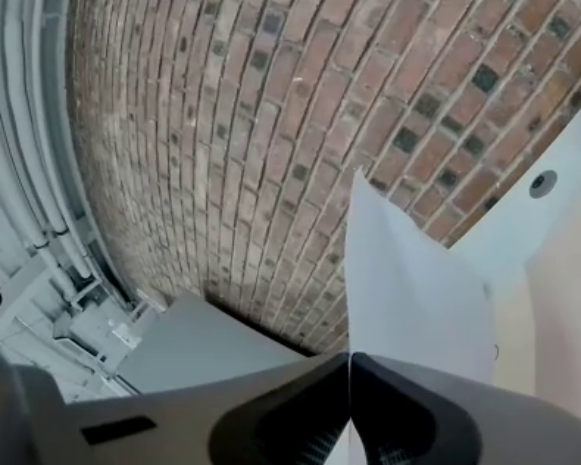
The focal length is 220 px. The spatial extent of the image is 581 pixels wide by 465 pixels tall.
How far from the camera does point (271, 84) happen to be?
449 millimetres

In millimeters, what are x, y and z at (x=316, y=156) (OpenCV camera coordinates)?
(55, -172, 494)

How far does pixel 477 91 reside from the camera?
0.267m

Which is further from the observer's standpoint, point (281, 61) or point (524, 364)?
point (281, 61)

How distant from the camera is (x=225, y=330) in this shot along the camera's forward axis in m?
0.997

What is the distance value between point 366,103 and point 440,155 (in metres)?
0.178

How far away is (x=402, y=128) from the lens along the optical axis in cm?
37.4

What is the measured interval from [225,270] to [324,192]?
1.980 feet

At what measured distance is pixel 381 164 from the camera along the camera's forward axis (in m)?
0.431

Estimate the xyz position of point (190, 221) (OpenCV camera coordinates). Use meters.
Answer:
(-0.387, -0.044, 0.871)

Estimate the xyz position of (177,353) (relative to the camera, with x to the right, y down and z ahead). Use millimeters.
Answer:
(-499, 490, 861)

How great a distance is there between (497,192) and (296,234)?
1.730 feet

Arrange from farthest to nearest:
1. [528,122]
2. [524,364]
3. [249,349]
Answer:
[249,349] > [528,122] > [524,364]

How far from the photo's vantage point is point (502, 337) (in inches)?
7.24

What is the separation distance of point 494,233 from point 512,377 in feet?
0.878

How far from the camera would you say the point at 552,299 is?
0.438 ft

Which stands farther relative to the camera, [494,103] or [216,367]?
[216,367]

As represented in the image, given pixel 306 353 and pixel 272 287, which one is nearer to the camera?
pixel 272 287

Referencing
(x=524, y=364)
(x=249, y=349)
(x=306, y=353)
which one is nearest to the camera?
(x=524, y=364)

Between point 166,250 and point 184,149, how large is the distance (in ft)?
2.092

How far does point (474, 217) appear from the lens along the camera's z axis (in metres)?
0.379

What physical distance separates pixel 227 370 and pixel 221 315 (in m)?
0.261

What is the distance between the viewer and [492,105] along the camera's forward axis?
262 mm
